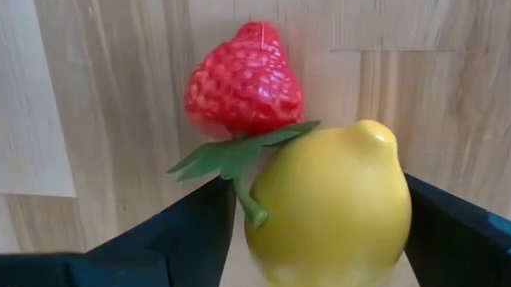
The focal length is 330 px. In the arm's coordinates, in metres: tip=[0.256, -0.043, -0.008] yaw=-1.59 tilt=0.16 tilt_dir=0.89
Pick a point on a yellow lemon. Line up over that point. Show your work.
Yellow lemon: at (327, 211)
Going straight down, the gripper lands at: (316, 184)
Offset right in the image ≈ 0.004 m
Offset up in the image ≈ 0.008 m, ignoring height (the point only appears below the landing spot because of the viewpoint)
Image right, in the arm's axes = (cos(yaw), sin(yaw)) = (cos(-1.59), sin(-1.59)) = (-0.019, -1.000)
Image up, in the arm's axes = (-sin(yaw), cos(yaw)) = (1.000, -0.019)
Move = offset right * image right + offset up * image up = 0.004 * (-0.019, -1.000) + 0.008 * (1.000, -0.019) = (0.008, -0.004) m
Target = tip + move = (0.256, -0.043) + (0.008, -0.004) = (0.264, -0.047) m
Distance to move = sqrt(0.008^2 + (-0.004)^2) = 0.009 m
Lined up before the move (within 0.02 m)? 0.009 < 0.02, so yes
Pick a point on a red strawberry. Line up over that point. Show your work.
Red strawberry: at (243, 82)
Going straight down, the gripper lands at: (316, 184)
Offset right in the image ≈ -0.017 m
Offset up in the image ≈ 0.037 m
Image right, in the arm's axes = (cos(yaw), sin(yaw)) = (cos(-1.59), sin(-1.59)) = (-0.019, -1.000)
Image up, in the arm's axes = (-sin(yaw), cos(yaw)) = (1.000, -0.019)
Move = offset right * image right + offset up * image up = -0.017 * (-0.019, -1.000) + 0.037 * (1.000, -0.019) = (0.037, 0.016) m
Target = tip + move = (0.256, -0.043) + (0.037, 0.016) = (0.293, -0.027) m
Distance to move = sqrt(0.037^2 + 0.016^2) = 0.040 m
Lined up before the move (within 0.02 m)? 0.040 >= 0.02, so no
